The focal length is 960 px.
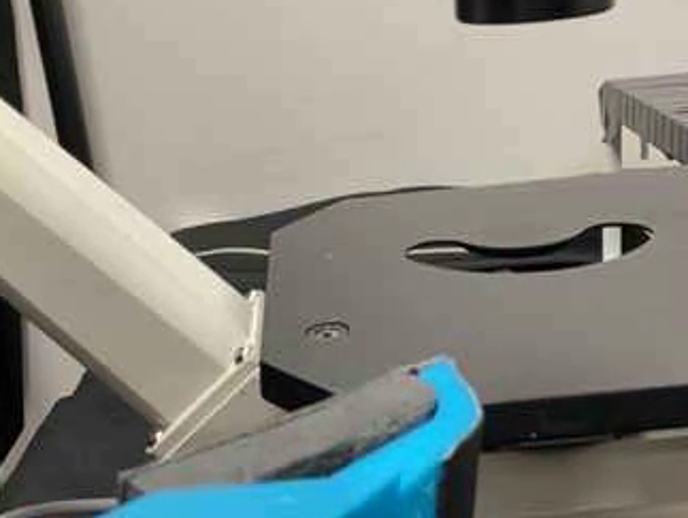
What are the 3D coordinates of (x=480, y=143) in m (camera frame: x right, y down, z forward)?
(0.158, -0.134, 1.116)

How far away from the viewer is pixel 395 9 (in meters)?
1.070

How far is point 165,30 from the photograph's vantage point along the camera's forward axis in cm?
107.9

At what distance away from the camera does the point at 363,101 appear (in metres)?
1.102

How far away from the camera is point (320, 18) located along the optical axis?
107.3cm

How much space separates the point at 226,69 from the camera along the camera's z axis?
42.96 inches

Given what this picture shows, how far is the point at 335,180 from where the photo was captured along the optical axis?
113.1 cm

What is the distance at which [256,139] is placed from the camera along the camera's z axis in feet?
3.660

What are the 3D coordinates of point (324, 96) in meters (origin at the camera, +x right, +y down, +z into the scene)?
(-0.022, -0.186, 1.100)

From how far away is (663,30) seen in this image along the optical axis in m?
1.078

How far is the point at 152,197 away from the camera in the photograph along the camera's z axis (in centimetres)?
114.0
